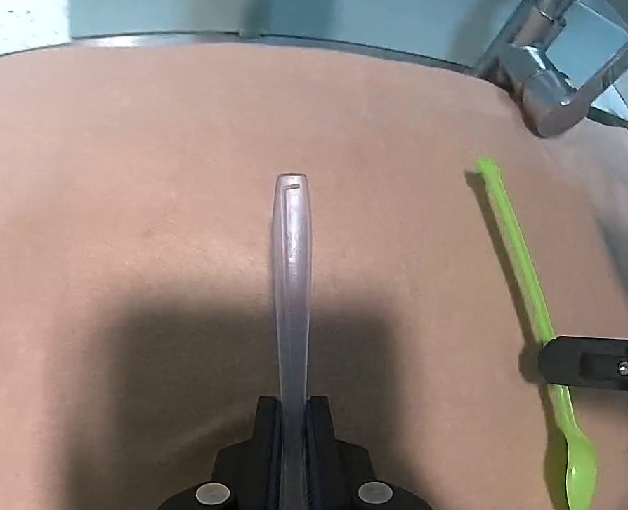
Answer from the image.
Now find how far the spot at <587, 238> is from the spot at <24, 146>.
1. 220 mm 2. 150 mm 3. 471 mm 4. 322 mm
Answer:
4
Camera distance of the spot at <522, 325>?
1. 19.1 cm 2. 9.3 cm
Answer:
1
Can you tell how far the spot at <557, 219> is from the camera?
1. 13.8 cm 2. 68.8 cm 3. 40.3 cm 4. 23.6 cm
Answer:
4
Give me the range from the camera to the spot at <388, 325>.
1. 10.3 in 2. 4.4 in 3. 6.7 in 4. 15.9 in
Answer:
3
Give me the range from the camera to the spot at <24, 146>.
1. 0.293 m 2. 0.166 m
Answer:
2
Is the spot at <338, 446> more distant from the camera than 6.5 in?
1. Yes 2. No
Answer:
2
